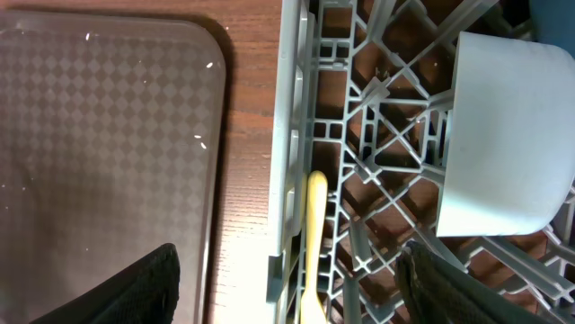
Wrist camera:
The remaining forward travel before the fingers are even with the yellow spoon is 11 centimeters.
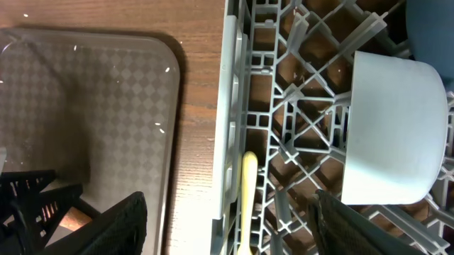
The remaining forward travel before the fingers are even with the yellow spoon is 14 centimeters.
